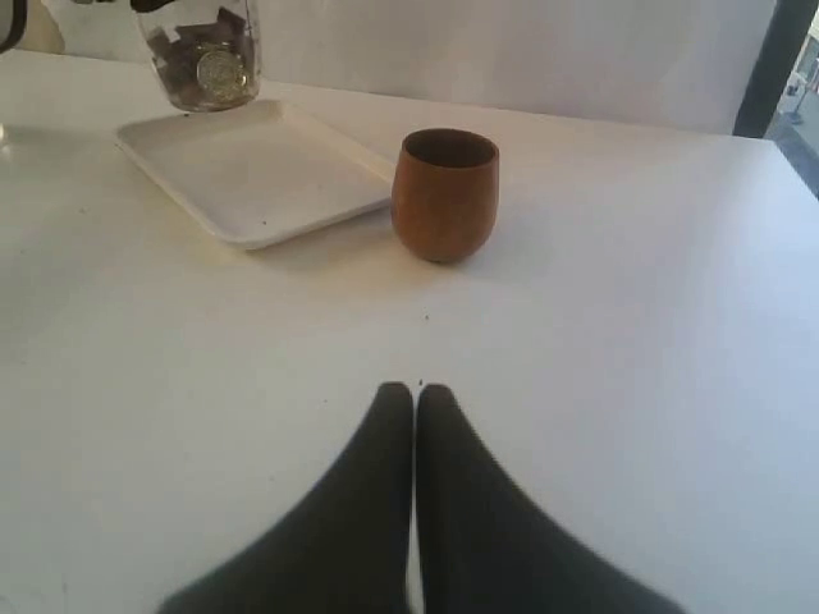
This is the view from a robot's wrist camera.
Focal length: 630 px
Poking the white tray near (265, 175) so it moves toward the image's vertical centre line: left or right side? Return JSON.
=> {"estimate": "left"}
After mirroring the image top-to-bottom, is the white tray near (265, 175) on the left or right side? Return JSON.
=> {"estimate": "left"}
